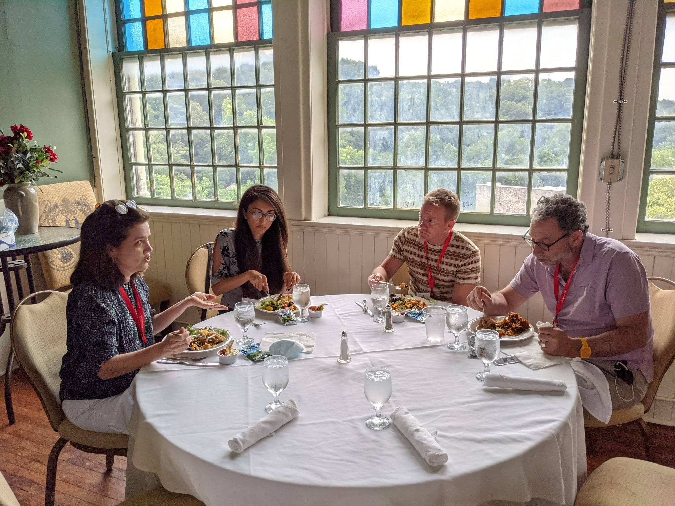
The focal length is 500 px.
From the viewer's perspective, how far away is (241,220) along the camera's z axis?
258cm

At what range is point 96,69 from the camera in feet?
12.6

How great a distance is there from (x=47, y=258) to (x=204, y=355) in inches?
86.9

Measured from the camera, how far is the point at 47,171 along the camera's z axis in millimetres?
3549

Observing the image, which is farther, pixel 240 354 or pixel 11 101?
pixel 11 101

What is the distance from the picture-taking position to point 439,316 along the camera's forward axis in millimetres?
1765

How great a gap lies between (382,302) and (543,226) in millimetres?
698

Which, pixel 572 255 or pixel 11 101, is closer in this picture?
pixel 572 255

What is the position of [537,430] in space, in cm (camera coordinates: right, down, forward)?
(51, 45, 126)

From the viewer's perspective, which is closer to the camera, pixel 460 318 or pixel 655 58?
pixel 460 318

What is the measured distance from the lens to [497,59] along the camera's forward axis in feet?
9.80

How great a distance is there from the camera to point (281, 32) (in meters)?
3.16

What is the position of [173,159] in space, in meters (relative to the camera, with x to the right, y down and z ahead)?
(-1.30, -0.75, 3.97)

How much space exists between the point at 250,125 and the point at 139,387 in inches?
98.4

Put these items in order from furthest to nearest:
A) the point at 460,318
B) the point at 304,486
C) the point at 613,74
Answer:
the point at 613,74
the point at 460,318
the point at 304,486

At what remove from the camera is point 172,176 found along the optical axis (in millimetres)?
4004

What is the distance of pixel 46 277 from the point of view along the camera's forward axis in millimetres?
3326

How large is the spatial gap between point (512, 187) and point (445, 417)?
6.97 ft

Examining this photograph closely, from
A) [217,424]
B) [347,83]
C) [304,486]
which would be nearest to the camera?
[304,486]

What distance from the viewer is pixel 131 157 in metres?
4.09

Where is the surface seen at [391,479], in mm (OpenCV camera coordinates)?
(119, 496, 1092)

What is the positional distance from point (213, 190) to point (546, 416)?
10.2 ft

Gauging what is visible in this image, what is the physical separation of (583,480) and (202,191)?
127 inches
